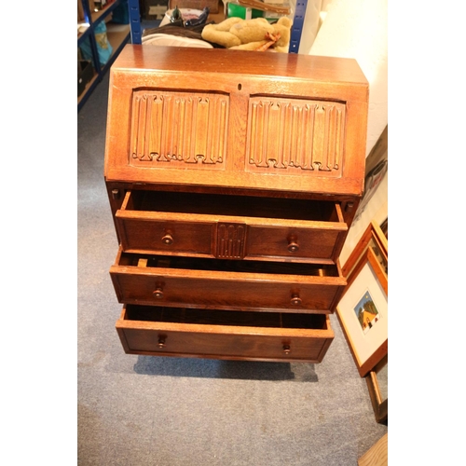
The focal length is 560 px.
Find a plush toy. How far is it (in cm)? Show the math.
Location: (250, 34)
Edges: (202, 33), (290, 34)
Apparent size = √((290 − 202)² + (34 − 33)²) = 88 px
Real size ≈ 34.1 cm
Depth = focal length × real size ÷ apparent size = 560 × 34.1 ÷ 88 = 217.0 cm
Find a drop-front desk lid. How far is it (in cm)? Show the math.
Location: (236, 119)
Edges: (109, 112), (366, 127)
Apparent size = √((366 − 109)² + (127 − 112)²) = 257 px
Real size ≈ 74.0 cm
Depth = focal length × real size ÷ apparent size = 560 × 74.0 ÷ 257 = 161.2 cm
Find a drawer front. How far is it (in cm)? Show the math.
Location: (224, 287)
Edges: (112, 280), (341, 293)
Apparent size = √((341 − 112)² + (293 − 280)²) = 229 px
Real size ≈ 69.7 cm
Depth = focal length × real size ÷ apparent size = 560 × 69.7 ÷ 229 = 170.4 cm
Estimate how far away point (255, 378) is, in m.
2.152
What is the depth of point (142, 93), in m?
1.617
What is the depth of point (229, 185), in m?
1.610
